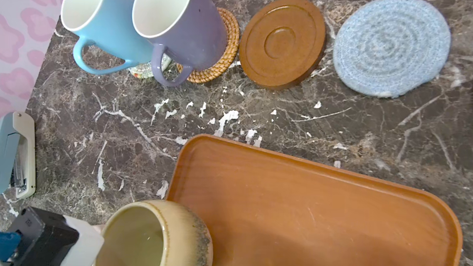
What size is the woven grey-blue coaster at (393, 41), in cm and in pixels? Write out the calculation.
Actual span ≈ 10.4 cm
Edges: (369, 2), (412, 89)
Span in pixels = √((412 − 369)² + (89 − 2)²) = 97 px
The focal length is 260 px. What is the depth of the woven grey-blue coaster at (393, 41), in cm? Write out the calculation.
Depth = focal length × actual span / span in pixels = 260 × 10.4 / 97 = 27.9 cm
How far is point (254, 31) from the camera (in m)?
0.334
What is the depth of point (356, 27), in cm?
28.5
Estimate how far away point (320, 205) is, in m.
0.270
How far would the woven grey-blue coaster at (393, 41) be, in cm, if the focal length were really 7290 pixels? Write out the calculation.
Depth = focal length × actual span / span in pixels = 7290 × 10.4 / 97 = 781.6 cm
